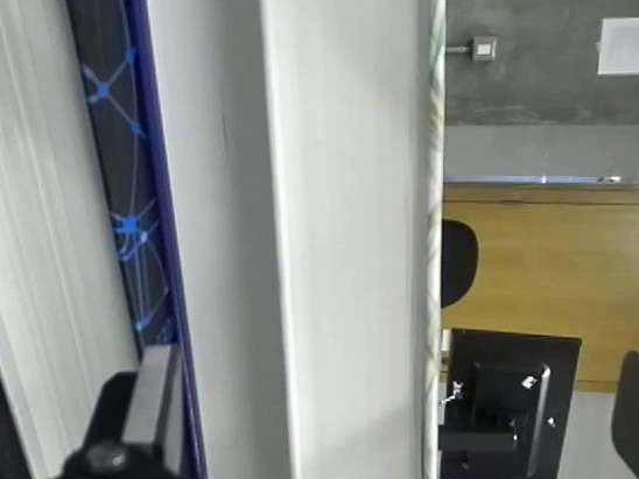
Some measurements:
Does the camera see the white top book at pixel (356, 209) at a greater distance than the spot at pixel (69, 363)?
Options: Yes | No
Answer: No
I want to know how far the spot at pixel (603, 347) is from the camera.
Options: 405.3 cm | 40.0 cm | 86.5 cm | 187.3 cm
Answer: 405.3 cm
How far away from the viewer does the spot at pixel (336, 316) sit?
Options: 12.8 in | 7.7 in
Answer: 7.7 in
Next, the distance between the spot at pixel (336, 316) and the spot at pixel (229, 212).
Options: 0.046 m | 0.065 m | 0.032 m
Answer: 0.046 m
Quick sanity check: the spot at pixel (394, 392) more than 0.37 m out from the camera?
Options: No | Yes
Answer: No
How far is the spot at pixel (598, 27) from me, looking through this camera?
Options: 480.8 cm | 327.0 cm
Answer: 327.0 cm
